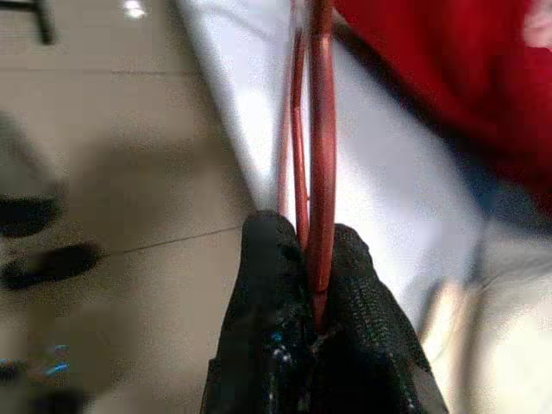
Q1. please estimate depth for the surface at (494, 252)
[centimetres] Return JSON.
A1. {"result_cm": 22.3}

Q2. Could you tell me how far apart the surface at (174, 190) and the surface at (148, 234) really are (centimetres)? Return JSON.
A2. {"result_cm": 13.4}

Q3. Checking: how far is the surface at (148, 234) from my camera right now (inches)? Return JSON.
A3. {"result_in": 33.2}

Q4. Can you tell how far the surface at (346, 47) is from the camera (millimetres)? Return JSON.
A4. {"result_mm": 264}

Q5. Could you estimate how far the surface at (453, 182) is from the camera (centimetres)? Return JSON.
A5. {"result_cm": 24.4}

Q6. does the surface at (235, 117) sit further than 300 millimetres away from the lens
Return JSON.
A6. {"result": false}

